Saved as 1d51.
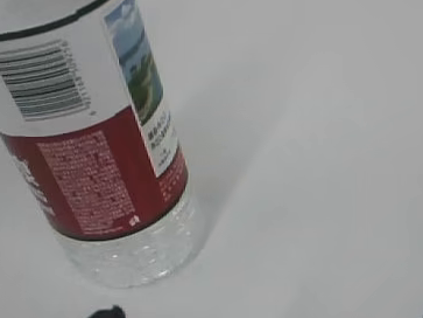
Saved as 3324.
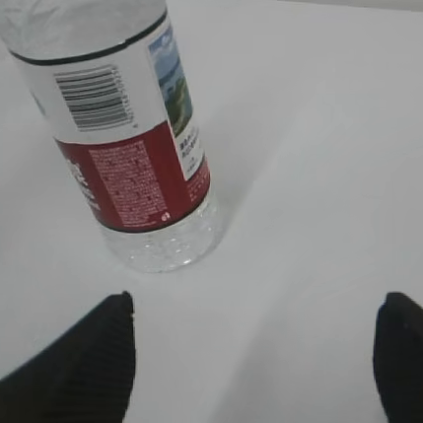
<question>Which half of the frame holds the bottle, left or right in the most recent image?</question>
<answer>Left.</answer>
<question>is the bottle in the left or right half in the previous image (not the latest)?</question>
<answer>Left.</answer>
